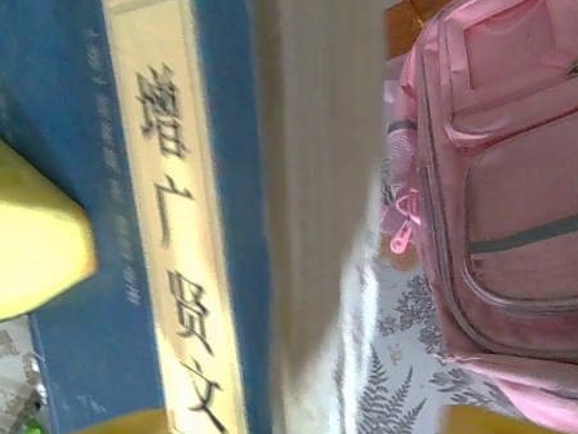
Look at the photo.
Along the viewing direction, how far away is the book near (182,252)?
95 mm

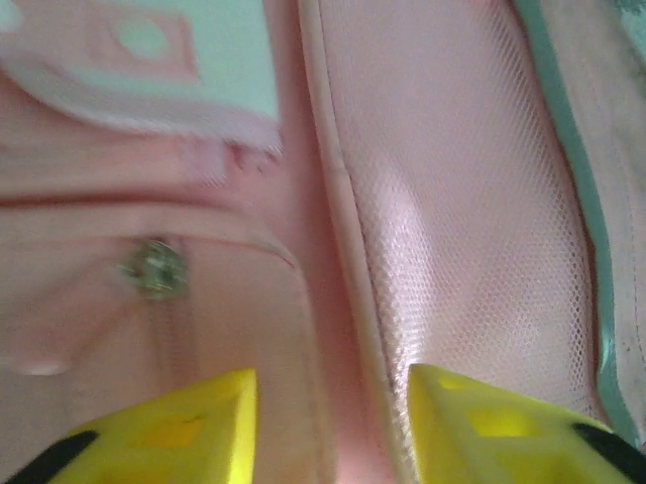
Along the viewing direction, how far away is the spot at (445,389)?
78 mm

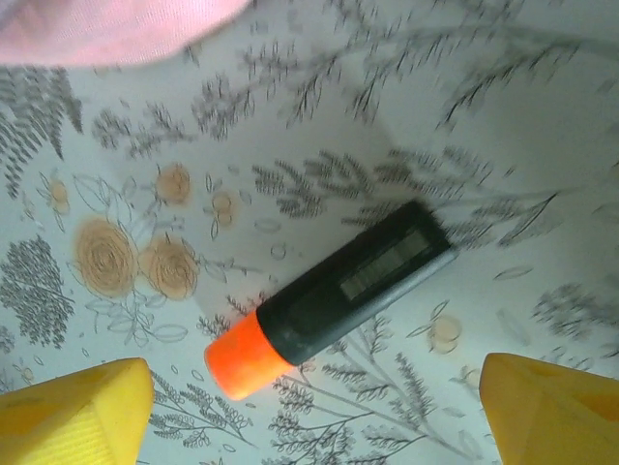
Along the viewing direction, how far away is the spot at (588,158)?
112 mm

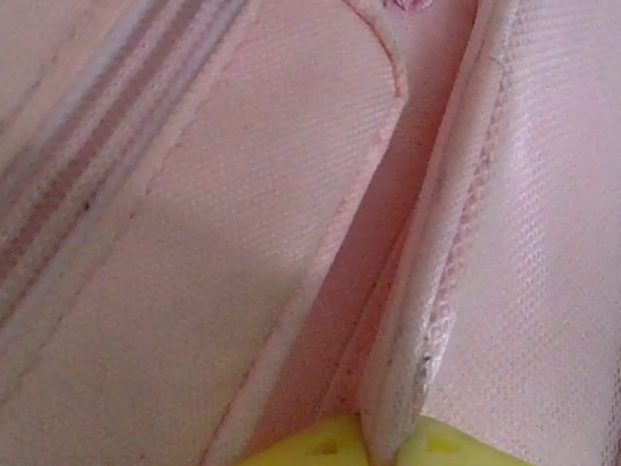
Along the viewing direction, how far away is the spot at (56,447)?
70 mm

